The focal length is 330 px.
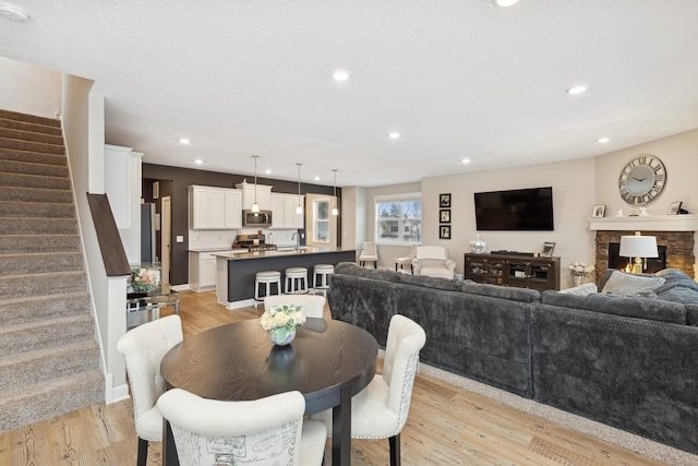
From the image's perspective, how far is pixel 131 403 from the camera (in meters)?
2.64

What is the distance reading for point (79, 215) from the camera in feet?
11.8

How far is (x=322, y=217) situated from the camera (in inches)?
389

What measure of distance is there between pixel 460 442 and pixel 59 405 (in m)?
2.91

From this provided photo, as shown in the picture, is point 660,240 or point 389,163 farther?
point 389,163

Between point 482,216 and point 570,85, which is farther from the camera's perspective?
point 482,216

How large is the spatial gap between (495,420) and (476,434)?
26 cm

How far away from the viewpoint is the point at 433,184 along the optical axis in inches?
313

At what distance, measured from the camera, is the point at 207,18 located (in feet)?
6.28

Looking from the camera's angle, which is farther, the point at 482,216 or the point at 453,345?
the point at 482,216

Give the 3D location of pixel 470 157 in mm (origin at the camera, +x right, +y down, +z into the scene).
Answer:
(2121, -1313, 5750)

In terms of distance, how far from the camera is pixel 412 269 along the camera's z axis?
25.0ft

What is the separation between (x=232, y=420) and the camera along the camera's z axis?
3.36ft

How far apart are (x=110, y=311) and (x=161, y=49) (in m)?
2.03

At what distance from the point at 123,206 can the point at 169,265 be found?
12.2ft

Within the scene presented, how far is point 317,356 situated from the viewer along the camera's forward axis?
1761 millimetres

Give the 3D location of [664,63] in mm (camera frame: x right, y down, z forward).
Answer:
(2355, -1261, 2459)

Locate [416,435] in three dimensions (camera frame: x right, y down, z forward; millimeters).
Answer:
(456, 1379, 2240)

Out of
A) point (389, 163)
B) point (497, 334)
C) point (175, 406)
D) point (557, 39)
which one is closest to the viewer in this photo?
point (175, 406)

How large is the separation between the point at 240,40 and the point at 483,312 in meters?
2.77

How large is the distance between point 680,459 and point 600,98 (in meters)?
2.89

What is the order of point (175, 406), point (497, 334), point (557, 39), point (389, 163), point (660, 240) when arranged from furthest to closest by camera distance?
point (389, 163), point (660, 240), point (497, 334), point (557, 39), point (175, 406)

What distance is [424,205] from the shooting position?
812 centimetres
